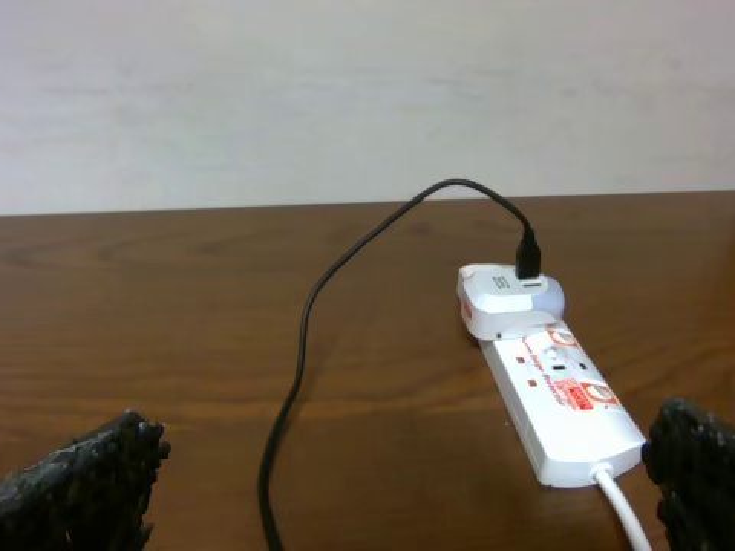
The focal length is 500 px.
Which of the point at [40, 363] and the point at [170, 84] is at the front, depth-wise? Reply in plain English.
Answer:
In this photo, of the point at [40, 363] and the point at [170, 84], the one closer to the camera is the point at [40, 363].
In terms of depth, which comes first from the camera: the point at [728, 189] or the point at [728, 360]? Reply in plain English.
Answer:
Checking the point at [728, 189] against the point at [728, 360], the one with less depth is the point at [728, 360].
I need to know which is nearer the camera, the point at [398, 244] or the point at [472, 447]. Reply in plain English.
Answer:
In this photo, of the point at [398, 244] and the point at [472, 447], the one closer to the camera is the point at [472, 447].
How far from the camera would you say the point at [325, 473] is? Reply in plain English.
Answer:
The point at [325, 473] is at a depth of 28.8 cm.
